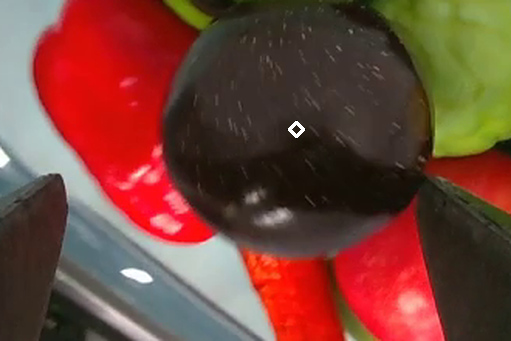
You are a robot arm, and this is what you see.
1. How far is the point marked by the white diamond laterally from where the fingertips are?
13 millimetres right
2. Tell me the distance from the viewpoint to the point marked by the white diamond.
125 millimetres
